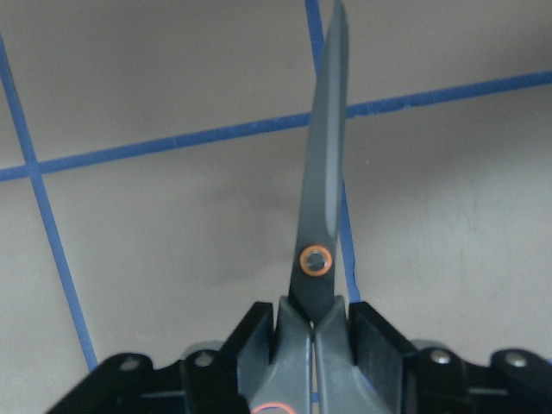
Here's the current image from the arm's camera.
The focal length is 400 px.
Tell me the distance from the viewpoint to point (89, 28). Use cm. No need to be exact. Roughly 30 cm.
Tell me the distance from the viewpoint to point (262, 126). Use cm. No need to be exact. Roughly 31 cm.
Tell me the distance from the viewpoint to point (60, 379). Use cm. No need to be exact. Roughly 36 cm.
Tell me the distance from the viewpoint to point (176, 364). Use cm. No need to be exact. Roughly 11 cm.
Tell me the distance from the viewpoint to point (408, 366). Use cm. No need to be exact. Roughly 10 cm.
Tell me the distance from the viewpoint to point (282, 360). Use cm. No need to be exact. Roughly 13 cm.
